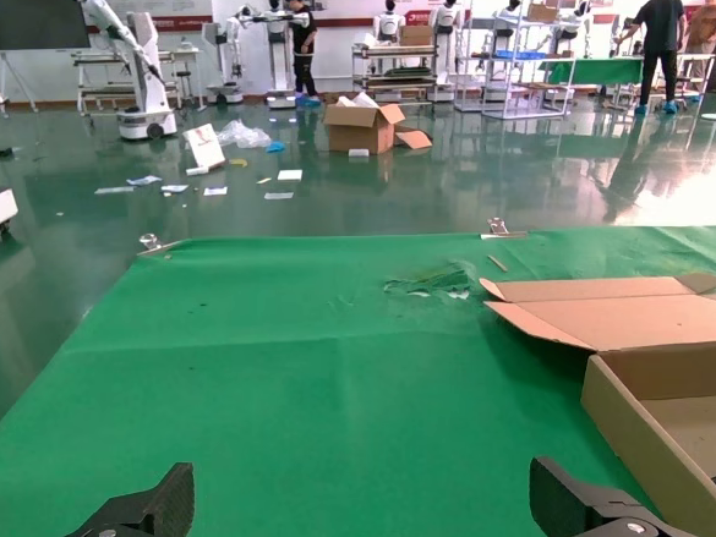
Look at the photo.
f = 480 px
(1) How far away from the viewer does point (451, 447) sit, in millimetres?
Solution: 389 mm
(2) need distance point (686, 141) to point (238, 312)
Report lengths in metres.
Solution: 4.754 m
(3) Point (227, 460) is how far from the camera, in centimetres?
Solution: 37.9 cm
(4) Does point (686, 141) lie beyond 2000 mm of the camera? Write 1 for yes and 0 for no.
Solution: 1
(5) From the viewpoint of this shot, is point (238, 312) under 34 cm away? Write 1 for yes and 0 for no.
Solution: 0
